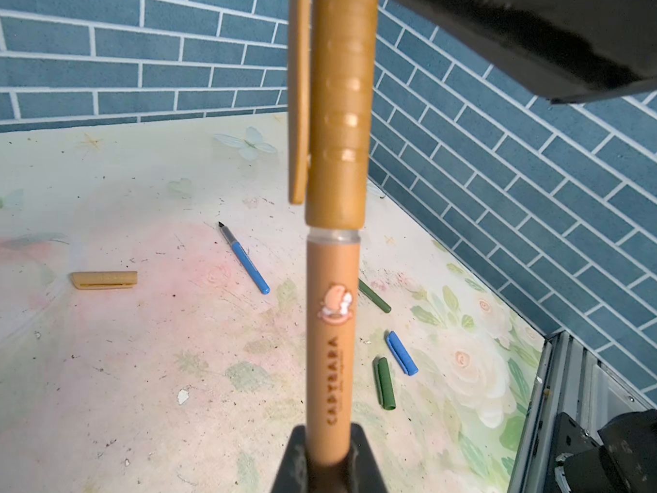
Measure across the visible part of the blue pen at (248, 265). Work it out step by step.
Physical span ≈ 11.9 cm
Edge pixels: (220, 222), (267, 293)
Apparent span = √((267 − 220)² + (293 − 222)²) = 85 px
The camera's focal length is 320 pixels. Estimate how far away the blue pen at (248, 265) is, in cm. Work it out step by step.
Distance = focal length × physical span / apparent span = 320 × 11.9 / 85 = 44.8 cm
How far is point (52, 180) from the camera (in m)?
0.398
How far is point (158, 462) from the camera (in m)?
0.269
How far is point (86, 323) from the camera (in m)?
0.313
